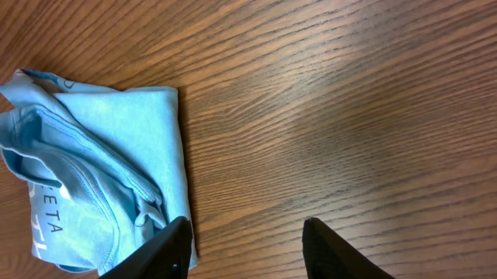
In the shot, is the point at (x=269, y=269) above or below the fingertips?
Below.
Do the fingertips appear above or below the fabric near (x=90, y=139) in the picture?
Below.
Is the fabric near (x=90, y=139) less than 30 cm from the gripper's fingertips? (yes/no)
Yes.
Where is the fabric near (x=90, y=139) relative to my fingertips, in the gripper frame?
13.7 cm to the left, 2.1 cm down and 12.5 cm forward.
